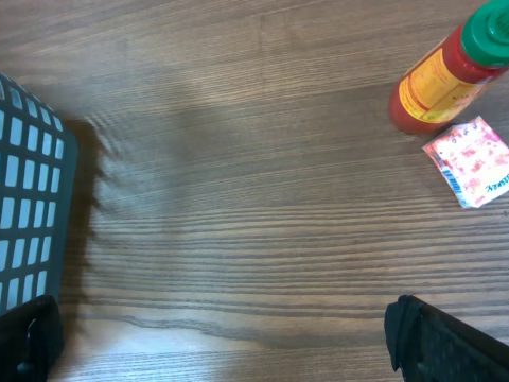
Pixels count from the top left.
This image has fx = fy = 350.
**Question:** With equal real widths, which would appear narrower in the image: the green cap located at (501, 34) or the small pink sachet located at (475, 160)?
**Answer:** the small pink sachet

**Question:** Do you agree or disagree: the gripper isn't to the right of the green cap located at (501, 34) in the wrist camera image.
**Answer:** agree

